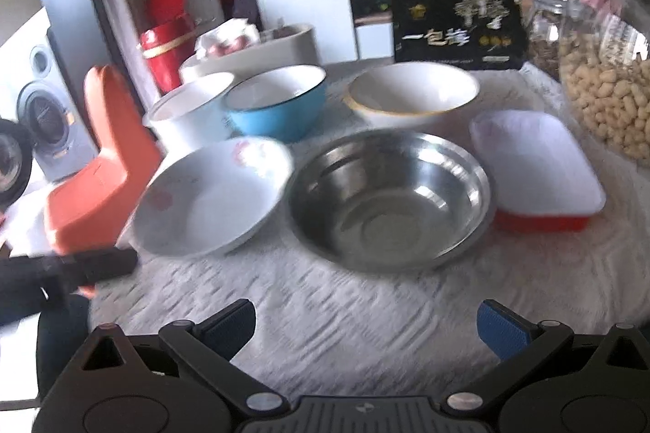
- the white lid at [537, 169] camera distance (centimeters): 34
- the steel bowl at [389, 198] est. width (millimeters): 160
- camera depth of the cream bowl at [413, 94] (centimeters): 42
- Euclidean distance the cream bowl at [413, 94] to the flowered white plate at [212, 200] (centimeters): 28
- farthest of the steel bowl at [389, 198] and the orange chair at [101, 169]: orange chair
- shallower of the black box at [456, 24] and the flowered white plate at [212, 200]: flowered white plate
